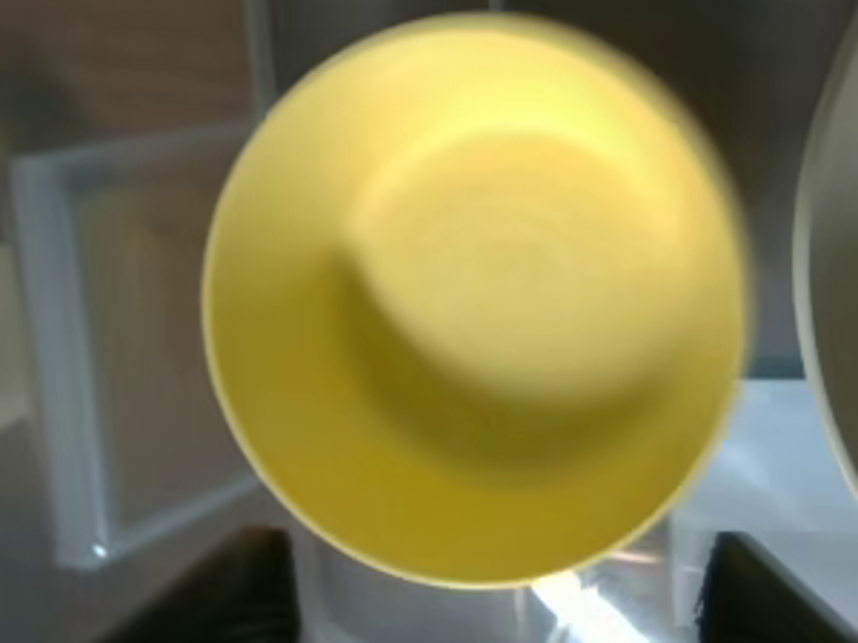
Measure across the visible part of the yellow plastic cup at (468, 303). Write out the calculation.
Real span ≈ 11.1 cm
Opposite edges: (219, 386), (735, 215)
Span in pixels = √((735 - 219)² + (386 - 215)²) = 544 px
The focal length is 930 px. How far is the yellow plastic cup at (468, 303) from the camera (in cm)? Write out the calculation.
Distance from the camera = focal length · real span / span in pixels = 930 · 11.1 / 544 = 19.0 cm
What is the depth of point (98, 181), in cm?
20.2
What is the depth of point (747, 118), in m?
0.236
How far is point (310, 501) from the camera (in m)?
0.194
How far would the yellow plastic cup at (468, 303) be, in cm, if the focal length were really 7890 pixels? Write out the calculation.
Distance from the camera = focal length · real span / span in pixels = 7890 · 11.1 / 544 = 161.0 cm
